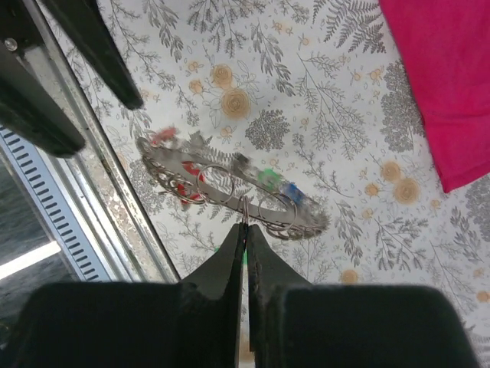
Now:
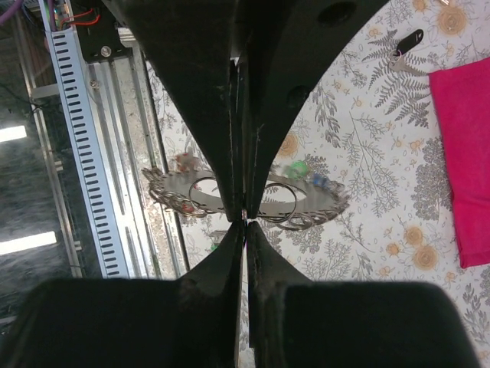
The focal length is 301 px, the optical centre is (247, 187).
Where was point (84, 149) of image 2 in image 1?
[23, 159]
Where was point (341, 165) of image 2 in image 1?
[300, 114]
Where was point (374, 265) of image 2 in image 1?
[355, 210]
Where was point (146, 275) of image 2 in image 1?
[126, 272]
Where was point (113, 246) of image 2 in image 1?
[85, 251]
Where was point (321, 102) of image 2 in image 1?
[265, 49]
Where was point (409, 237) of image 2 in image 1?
[387, 173]
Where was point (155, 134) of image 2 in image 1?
[95, 125]
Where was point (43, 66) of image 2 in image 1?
out of view
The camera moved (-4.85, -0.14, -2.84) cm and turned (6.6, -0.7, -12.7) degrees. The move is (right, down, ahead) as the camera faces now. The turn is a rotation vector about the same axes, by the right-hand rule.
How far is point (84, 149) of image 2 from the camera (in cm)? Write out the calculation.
In image 1: (23, 159)
Lens distortion: small
With the camera's turn undone = (23, 159) rotated by (-6.6, 0.7, 12.7) degrees = (39, 147)
Parallax in x = 39 - 84 = -45 px
Pixels from centre = 39 - 247 = -208 px
Depth = (focal length * move right - pixels from centre * move ahead) / parallax = (301 * (-4.85) - (-208) * (-2.84)) / (-45) = (-1459.85 - 590.72) / (-45) = -2050.57 / (-45) = 45.6 cm
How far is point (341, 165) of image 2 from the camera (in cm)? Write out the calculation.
In image 1: (300, 114)
Lens distortion: small
With the camera's turn undone = (300, 114) rotated by (-6.6, 0.7, 12.7) degrees = (313, 163)
Parallax in x = 313 - 341 = -28 px
Pixels from centre = 313 - 247 = 66 px
Depth = (focal length * move right - pixels from centre * move ahead) / parallax = (301 * (-4.85) - 66 * (-2.84)) / (-28) = (-1459.85 - (-187.44)) / (-28) = -1272.41 / (-28) = 45.4 cm
